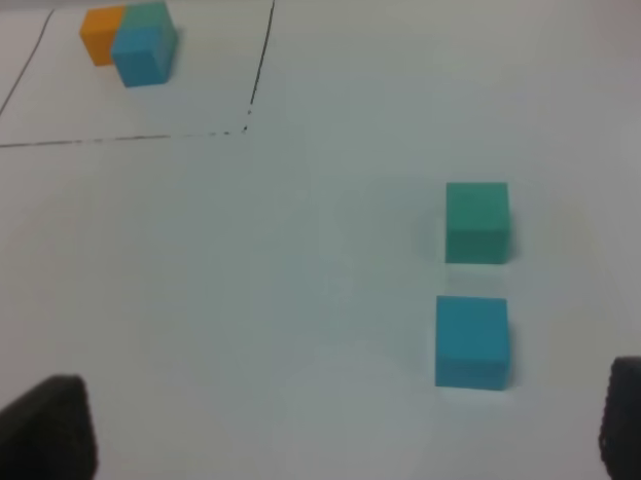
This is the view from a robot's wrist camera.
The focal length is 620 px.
<question>Can you tell me whether the surface at (512, 346) or the surface at (381, 13) is closer to the camera?</question>
<answer>It's the surface at (512, 346).</answer>
<question>Give me the range from the camera to the surface at (536, 172).</question>
<answer>The surface at (536, 172) sits about 0.486 m away.</answer>
<question>Could you work out the distance between the surface at (72, 234) and the surface at (634, 231)?</question>
<answer>Best guess: 0.415 m.</answer>
<question>the depth at the surface at (603, 148)?</question>
<answer>Depth: 0.495 m.</answer>
<question>depth of the surface at (72, 234)</question>
<answer>I'd say 0.493 m.</answer>
